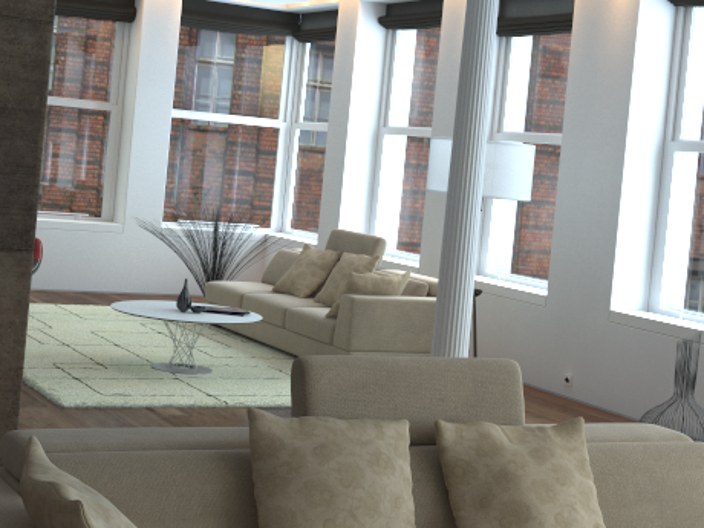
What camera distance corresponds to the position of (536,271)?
34.5ft

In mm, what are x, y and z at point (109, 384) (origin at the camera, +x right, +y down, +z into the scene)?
(-1485, 737, 8305)

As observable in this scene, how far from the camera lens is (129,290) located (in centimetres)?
1331

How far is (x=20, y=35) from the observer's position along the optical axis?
5.76 metres

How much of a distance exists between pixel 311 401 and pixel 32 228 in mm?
2377

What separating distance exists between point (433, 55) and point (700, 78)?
3355 mm

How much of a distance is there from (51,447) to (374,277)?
5.95m

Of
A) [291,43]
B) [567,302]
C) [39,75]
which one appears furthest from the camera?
[291,43]

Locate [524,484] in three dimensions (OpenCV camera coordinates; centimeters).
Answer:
(50, 64, 402)

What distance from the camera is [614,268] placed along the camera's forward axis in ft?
30.3

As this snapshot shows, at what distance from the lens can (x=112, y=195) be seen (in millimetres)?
13452

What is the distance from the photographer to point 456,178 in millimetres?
6619

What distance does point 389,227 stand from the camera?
12.5 m

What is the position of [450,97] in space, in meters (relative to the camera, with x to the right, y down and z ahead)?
(0.80, -1.36, 11.05)

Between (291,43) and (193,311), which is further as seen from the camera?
(291,43)

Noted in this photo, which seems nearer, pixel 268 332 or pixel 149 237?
pixel 268 332

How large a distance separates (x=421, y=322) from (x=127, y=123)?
4868 mm

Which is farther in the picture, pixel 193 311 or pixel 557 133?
pixel 557 133

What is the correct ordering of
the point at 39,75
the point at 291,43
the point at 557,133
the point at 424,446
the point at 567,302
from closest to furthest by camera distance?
1. the point at 424,446
2. the point at 39,75
3. the point at 567,302
4. the point at 557,133
5. the point at 291,43

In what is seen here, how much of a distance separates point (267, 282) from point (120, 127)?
9.08 feet

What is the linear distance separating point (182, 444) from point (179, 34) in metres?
10.3

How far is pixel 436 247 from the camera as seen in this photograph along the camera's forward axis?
11.1 metres

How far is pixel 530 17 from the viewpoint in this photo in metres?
10.6
